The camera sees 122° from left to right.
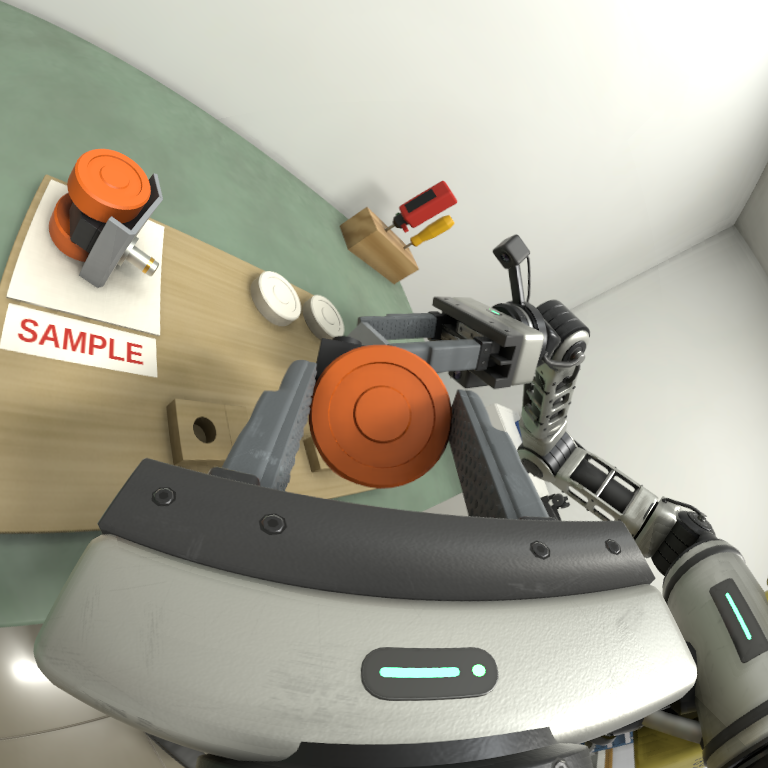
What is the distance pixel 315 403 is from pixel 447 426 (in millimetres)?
55

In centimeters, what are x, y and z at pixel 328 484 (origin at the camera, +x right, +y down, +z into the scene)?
(-5.0, 9.0, 31.3)

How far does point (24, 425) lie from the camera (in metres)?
0.116

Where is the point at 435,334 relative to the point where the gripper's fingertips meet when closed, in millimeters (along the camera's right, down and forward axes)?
(49, -52, 186)

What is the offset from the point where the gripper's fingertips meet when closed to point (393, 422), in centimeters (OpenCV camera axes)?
(0.4, 1.0, -0.8)

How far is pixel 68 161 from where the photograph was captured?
0.588ft

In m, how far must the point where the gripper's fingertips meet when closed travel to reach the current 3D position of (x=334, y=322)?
0.289

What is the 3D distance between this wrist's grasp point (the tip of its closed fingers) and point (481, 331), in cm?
16.2

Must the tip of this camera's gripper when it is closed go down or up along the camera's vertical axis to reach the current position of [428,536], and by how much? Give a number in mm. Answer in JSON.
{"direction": "down", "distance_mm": 22}

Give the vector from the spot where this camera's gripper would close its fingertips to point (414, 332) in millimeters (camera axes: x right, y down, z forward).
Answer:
(28, -52, 172)

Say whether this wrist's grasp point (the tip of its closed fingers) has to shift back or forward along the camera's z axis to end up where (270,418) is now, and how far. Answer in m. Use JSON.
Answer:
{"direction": "back", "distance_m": 0.050}

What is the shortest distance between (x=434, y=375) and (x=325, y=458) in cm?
5.7

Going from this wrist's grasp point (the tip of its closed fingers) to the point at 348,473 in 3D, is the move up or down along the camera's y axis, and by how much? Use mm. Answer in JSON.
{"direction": "down", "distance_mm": 30}

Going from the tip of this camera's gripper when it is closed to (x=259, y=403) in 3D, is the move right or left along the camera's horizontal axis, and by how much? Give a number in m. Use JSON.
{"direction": "left", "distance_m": 0.039}

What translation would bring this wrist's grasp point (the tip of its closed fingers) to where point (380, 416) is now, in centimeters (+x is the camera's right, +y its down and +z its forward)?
(-0.1, 0.8, -0.9)

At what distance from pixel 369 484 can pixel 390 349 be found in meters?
0.057

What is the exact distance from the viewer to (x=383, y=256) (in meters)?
0.711

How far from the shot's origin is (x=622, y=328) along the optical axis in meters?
1.635

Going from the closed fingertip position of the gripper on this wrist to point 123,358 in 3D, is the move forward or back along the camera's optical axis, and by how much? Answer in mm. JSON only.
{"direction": "forward", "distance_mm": 34}

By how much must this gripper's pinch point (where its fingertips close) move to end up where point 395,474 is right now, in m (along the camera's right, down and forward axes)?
(0.005, 0.031, -0.013)
